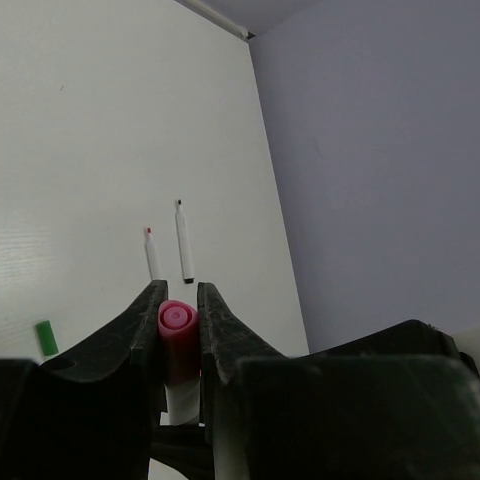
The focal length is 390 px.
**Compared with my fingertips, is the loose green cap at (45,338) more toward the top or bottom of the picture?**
Bottom.

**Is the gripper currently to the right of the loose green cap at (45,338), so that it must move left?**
Yep.

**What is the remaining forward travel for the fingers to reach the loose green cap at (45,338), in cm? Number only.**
7.4

